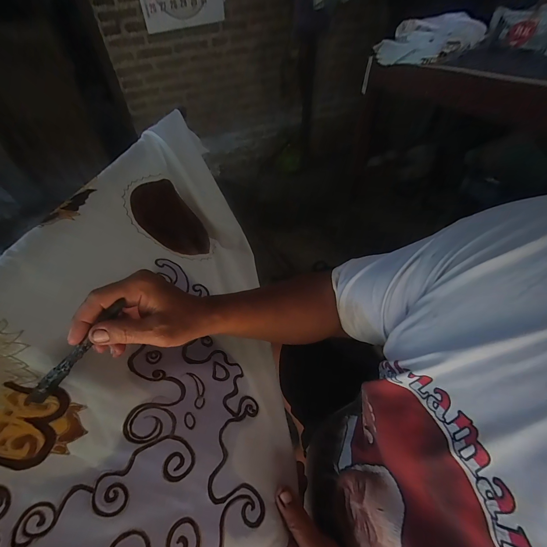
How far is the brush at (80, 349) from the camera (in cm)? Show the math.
Opposite edges: (124, 299), (31, 403)
Real size parallel to the image plane: about 14.5 cm
Size in the image = sqrt((124 - 31)^2 + (403 - 299)^2) = 140 px
Focal length: about 280 px
Depth = focal length * real size / size in the image = 280 * 14.5 / 140 = 29.0 cm
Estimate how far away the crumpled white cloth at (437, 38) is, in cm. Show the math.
Opposite edges: (373, 48), (486, 31)
Real size parallel to the image plane: about 48.3 cm
Size in the image = sqrt((486 - 373)^2 + (48 - 31)^2) = 114 px
Depth = focal length * real size / size in the image = 280 * 48.3 / 114 = 118.6 cm
